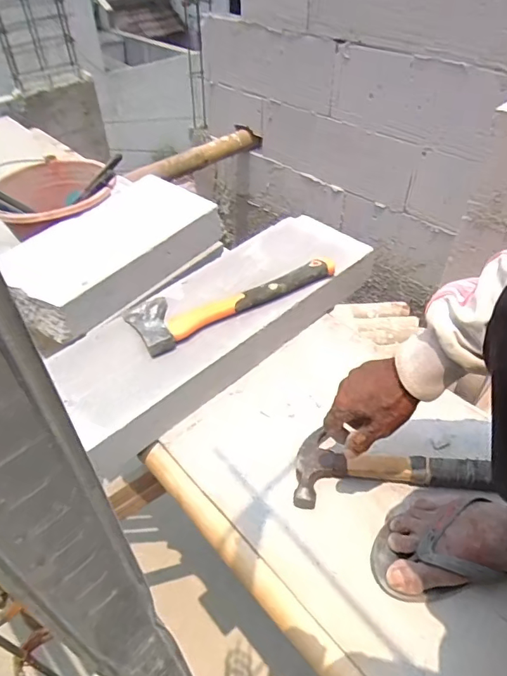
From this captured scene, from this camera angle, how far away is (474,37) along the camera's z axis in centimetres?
104.3

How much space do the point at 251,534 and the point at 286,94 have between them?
53.20 inches

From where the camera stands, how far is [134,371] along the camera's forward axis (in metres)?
0.719

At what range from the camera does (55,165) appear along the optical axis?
3.375 ft

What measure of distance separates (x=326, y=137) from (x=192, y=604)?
202.4 cm

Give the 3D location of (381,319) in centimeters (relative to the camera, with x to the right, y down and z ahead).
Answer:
(37.7, -5.3, 139.3)

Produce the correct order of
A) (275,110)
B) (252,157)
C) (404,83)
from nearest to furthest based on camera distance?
(404,83) < (275,110) < (252,157)

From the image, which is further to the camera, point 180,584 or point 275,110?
point 180,584

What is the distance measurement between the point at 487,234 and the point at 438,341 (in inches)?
9.85

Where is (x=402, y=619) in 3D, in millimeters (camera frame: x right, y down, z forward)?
(165, 312, 525)

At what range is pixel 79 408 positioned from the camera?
665 millimetres

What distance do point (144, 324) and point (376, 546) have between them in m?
0.464

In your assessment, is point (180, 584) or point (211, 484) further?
point (180, 584)

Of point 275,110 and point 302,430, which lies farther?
point 275,110

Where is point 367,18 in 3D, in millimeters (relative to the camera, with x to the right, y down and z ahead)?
(288, -804, 1194)

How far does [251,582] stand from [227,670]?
1.770m

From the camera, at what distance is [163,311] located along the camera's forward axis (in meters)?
0.792

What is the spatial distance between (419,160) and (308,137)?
0.380 m

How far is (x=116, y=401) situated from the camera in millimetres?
678

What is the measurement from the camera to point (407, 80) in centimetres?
120.4

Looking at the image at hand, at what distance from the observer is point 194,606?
7.071ft

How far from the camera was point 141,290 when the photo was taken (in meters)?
0.832

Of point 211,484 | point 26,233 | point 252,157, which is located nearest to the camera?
point 211,484
